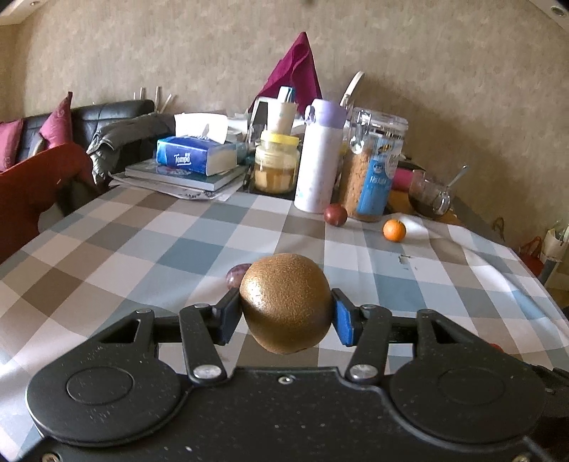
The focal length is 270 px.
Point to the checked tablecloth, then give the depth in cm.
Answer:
[142,242], 30.9 cm

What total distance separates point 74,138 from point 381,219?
2104 mm

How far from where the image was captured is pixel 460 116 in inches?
49.21

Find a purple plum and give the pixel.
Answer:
(237, 275)

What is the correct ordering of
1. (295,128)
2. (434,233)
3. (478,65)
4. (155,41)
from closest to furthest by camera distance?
1. (434,233)
2. (295,128)
3. (478,65)
4. (155,41)

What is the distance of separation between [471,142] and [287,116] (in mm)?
1425

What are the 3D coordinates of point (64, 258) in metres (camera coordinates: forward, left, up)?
(0.245, 0.281, -0.034)

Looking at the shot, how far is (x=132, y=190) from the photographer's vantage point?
1.462ft

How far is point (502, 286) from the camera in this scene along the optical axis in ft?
1.03

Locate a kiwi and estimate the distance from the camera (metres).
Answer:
(287, 306), 0.121 metres

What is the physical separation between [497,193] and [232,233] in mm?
1863

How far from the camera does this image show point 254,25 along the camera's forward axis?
1206 millimetres

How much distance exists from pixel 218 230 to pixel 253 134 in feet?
1.52

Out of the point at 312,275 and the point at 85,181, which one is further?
the point at 85,181

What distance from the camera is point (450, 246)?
0.40m

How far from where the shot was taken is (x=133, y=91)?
146.9 centimetres

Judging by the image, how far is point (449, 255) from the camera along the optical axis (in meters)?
0.39

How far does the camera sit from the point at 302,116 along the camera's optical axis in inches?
31.39

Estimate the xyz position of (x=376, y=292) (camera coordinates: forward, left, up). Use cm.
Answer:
(28.9, -10.3, -7.0)

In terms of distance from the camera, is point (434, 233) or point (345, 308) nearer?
point (345, 308)
